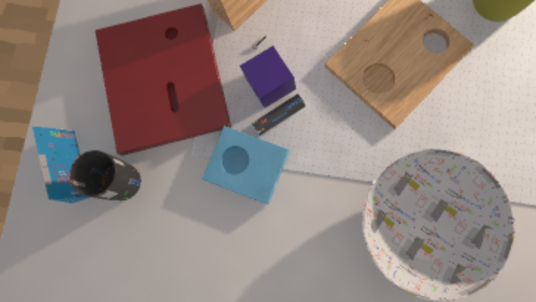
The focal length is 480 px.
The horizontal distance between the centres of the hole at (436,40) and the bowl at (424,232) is 218 mm.
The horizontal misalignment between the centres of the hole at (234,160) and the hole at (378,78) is 194 mm.
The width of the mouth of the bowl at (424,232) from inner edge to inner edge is 152 mm.
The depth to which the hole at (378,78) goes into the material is 9 mm.
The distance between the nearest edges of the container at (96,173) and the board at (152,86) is 8 mm.
